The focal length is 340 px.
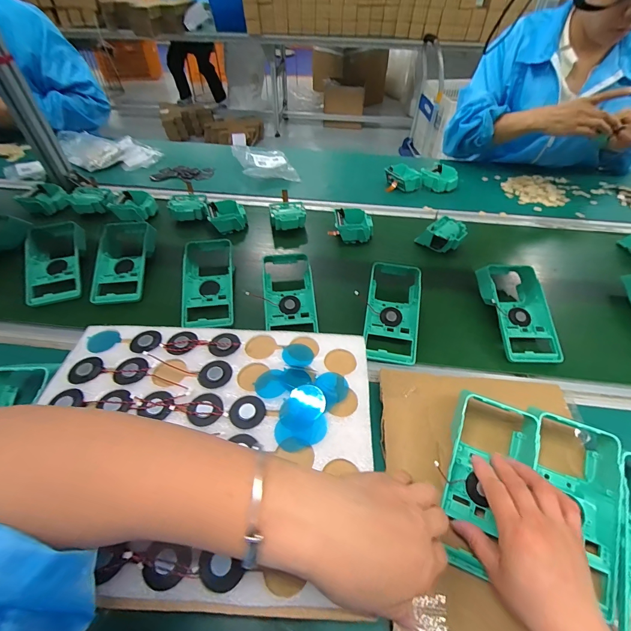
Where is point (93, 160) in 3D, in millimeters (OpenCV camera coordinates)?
(-615, -429, 928)

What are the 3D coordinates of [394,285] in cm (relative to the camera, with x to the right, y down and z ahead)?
(14.0, -5.3, 59.6)

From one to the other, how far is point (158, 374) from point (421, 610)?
13.39 inches

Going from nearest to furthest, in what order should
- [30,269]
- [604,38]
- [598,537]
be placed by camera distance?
1. [598,537]
2. [30,269]
3. [604,38]

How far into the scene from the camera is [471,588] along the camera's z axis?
316mm

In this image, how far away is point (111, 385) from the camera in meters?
0.343

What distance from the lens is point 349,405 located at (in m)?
0.332

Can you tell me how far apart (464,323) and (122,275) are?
64.5 centimetres

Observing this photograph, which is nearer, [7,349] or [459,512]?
[459,512]

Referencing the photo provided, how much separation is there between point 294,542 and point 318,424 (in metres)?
0.148

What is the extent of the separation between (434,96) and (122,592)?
2744mm

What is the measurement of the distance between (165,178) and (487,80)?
91.2 centimetres

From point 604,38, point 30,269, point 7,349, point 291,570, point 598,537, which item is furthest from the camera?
point 604,38

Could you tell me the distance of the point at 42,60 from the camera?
1043 millimetres

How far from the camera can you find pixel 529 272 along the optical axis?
22.85 inches

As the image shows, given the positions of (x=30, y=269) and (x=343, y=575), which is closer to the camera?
(x=343, y=575)

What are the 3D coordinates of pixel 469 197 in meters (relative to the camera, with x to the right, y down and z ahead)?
(0.394, -0.302, 0.859)

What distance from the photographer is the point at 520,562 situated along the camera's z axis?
27.2cm

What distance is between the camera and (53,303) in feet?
1.960

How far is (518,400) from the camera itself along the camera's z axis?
0.451 meters

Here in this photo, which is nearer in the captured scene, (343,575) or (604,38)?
(343,575)

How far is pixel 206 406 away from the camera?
0.327 meters

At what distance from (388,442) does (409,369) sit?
113 millimetres
